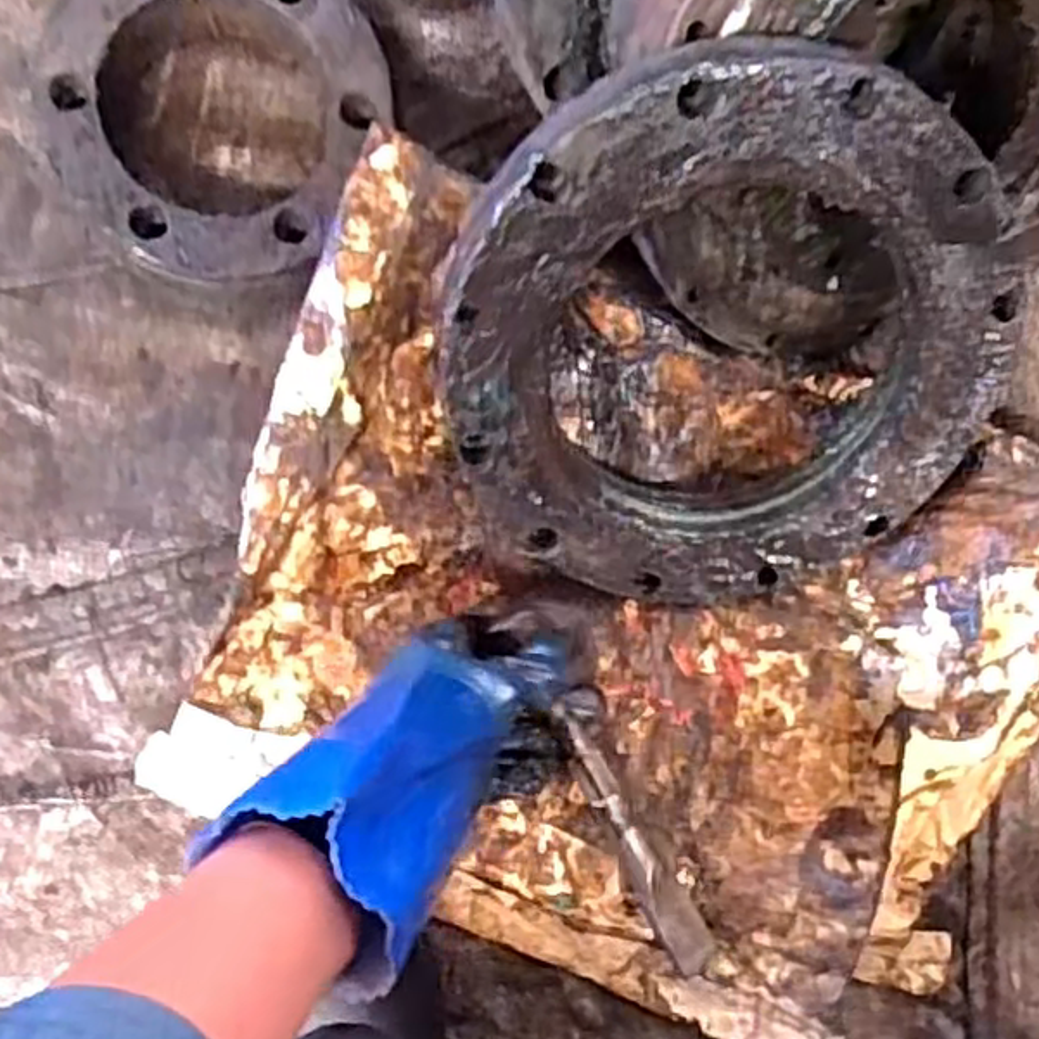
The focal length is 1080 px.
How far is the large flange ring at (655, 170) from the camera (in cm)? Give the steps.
Edges: (442, 315), (1017, 315)
Actual span ≈ 25.8 cm
Span in the image = 1017 - 442 = 575 px
Depth = focal length * actual span / span in the image = 1080 * 25.8 / 575 = 48.5 cm
